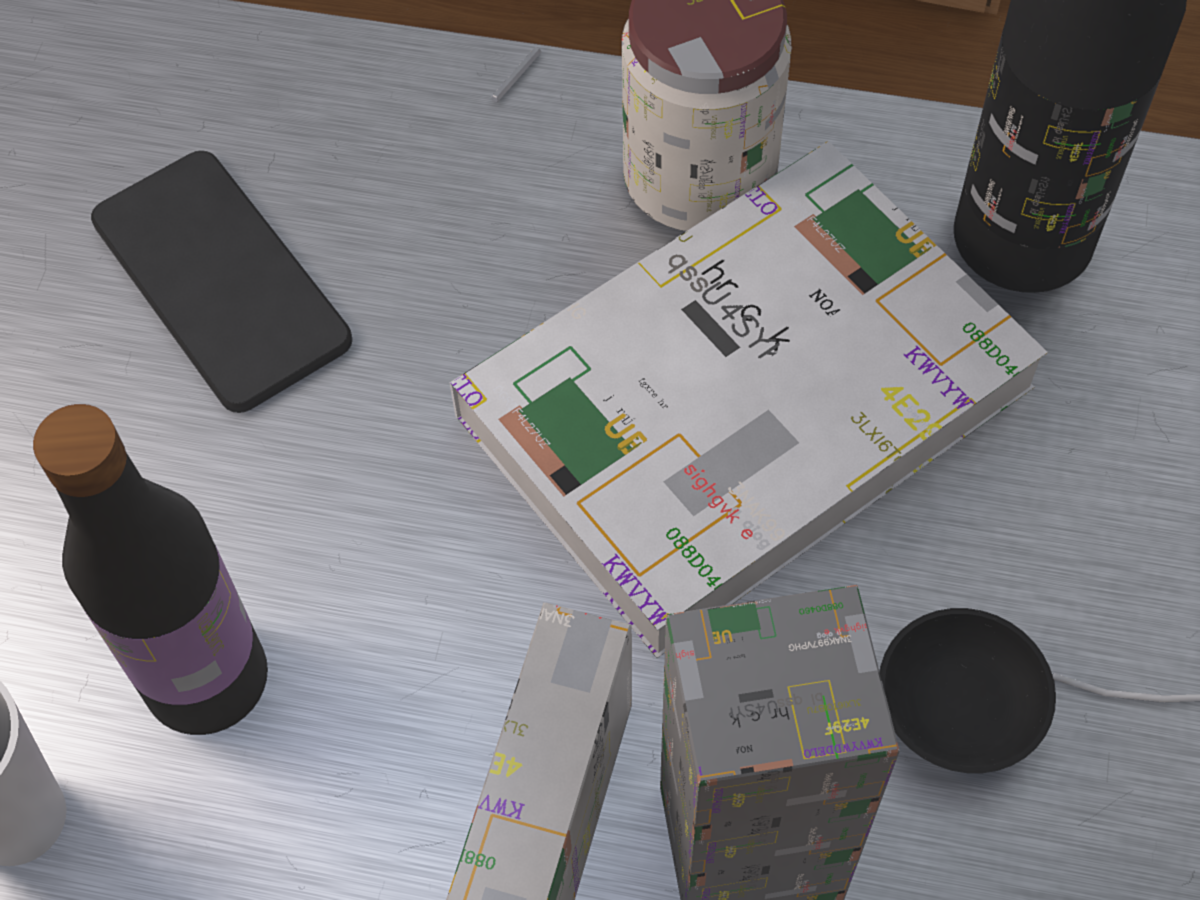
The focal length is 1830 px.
Quick check: how far is the bowl located at x=968, y=690 from the box located at x=772, y=746?
Options: 69 mm | 244 mm | 160 mm | 105 mm

244 mm

How much distance separates the camera from the bowl located at x=968, y=690?
Options: 856 mm | 235 mm | 1633 mm | 448 mm

856 mm

Tell me how far into the scene the spot at pixel x=207, y=312 sits, measured from the camera.
Options: 960 mm | 1989 mm

960 mm

What's the distance between the spot at pixel x=169, y=288 and the jar located at x=702, y=103?
Options: 633 mm | 300 mm | 1336 mm | 2818 mm

300 mm

how far is the spot at pixel x=475, y=815 from the spot at pixel x=194, y=322 in real life
Options: 2056 mm | 629 mm | 1138 mm | 348 mm

348 mm

